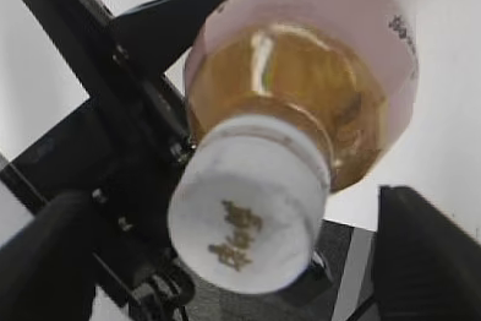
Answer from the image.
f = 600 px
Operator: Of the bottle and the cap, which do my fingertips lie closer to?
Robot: The cap.
